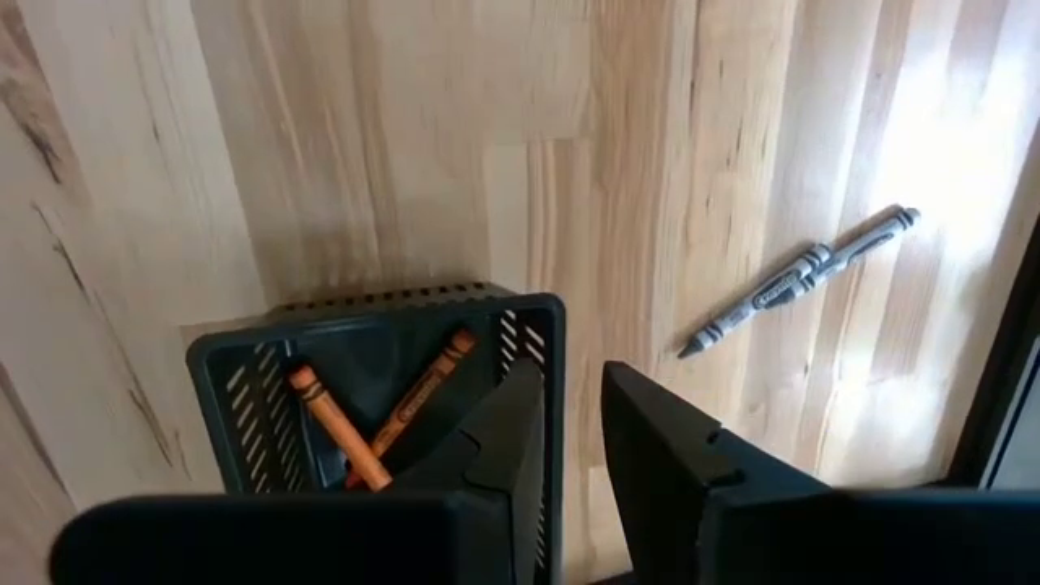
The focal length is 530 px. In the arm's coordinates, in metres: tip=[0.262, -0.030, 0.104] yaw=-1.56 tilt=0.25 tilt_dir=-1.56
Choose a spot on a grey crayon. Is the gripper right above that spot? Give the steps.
Grey crayon: at (814, 257)
Where the gripper would land: (484, 239)
Gap right in the picture ≈ 0.166 m
Gap up in the picture ≈ -0.020 m
Picture right, in the arm's axes = (cos(yaw), sin(yaw)) = (cos(-1.56), sin(-1.56)) = (0.011, -1.000)
Picture up, in the arm's axes = (-sin(yaw), cos(yaw)) = (1.000, 0.011)
Move = gap right × picture right + gap up × picture up = 0.166 × (0.011, -1.000) + (-0.020) × (1.000, 0.011) = (-0.018, -0.166) m
Target = tip + move = (0.262, -0.030) + (-0.018, -0.166) = (0.244, -0.196) m
Distance to move = √((-0.018)² + (-0.166)²) = 0.167 m
Lined up (within 0.02 m)? 0.167 ≥ 0.02, so no
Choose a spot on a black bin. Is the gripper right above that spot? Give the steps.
Black bin: at (374, 359)
Where the gripper would land: (484, 239)
Gap right in the picture ≈ -0.049 m
Gap up in the picture ≈ -0.047 m
Picture right, in the arm's axes = (cos(yaw), sin(yaw)) = (cos(-1.56), sin(-1.56)) = (0.011, -1.000)
Picture up, in the arm's axes = (-sin(yaw), cos(yaw)) = (1.000, 0.011)
Move = gap right × picture right + gap up × picture up = -0.049 × (0.011, -1.000) + (-0.047) × (1.000, 0.011) = (-0.048, 0.048) m
Target = tip + move = (0.262, -0.030) + (-0.048, 0.048) = (0.214, 0.018) m
Distance to move = √((-0.048)² + 0.048²) = 0.068 m
Lined up (within 0.02 m)? 0.068 ≥ 0.02, so no
